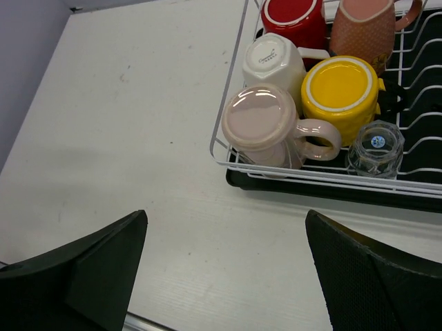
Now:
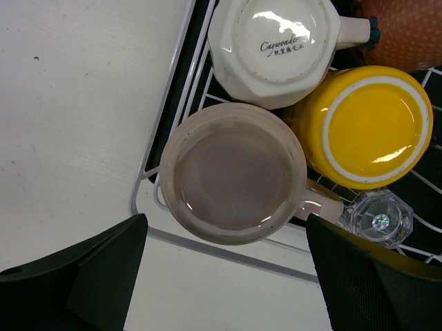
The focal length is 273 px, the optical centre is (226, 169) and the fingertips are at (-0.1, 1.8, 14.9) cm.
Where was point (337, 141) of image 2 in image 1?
[318, 94]
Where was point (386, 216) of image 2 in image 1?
[380, 136]
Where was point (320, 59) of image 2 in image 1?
[285, 55]
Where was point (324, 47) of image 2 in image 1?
[285, 50]
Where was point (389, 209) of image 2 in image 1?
[380, 131]
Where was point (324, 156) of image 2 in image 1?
[313, 104]
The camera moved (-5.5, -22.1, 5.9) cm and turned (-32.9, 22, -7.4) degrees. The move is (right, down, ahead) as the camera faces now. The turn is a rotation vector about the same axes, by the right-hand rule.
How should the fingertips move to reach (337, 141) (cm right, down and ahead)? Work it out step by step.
Match in image 1: (318, 94)
Lens distortion: small
Corrected for the turn = (318, 94) rotated by (32.9, -22, 7.4) degrees = (246, -109)
Disparity in y = -109 - 141 = -250 px
Pixels from centre = -109 - 169 = -278 px
Depth = (focal length * move down - pixels from centre * move ahead) / disparity = (273 * (-22.1) - (-278) * 5.9) / (-250) = (-6033.3 - (-1640.2)) / (-250) = -4393.1 / (-250) = 17.6 cm
Right of the camera = (x - centre x) * depth / focal length = (337 - 226) * 17.6 / 273 = 7.2 cm
Down from the camera = (y - centre y) * depth / focal length = (141 - 169) * 17.6 / 273 = -1.8 cm
Offset = (right, down, depth) - fingertips = (7.2, -1.8, 17.6) - (-0.1, 1.8, 14.9) = (7.3, -3.6, 2.7) cm
Would closing now pinch that exact spot? no
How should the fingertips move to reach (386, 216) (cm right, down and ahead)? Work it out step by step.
Match in image 1: (380, 136)
Lens distortion: small
Corrected for the turn = (380, 136) rotated by (32.9, -22, 7.4) degrees = (293, -21)
Disparity in y = -21 - 216 = -237 px
Pixels from centre = -21 - 169 = -190 px
Depth = (focal length * move down - pixels from centre * move ahead) / disparity = (273 * (-22.1) - (-190) * 5.9) / (-237) = (-6033.3 - (-1121)) / (-237) = -4912.3 / (-237) = 20.7 cm
Right of the camera ≈ 12.3 cm
Down from the camera ≈ 3.6 cm
Offset = (right, down, depth) - fingertips = (12.3, 3.6, 20.7) - (-0.1, 1.8, 14.9) = (12.4, 1.8, 5.8) cm
Would closing now pinch that exact spot? no
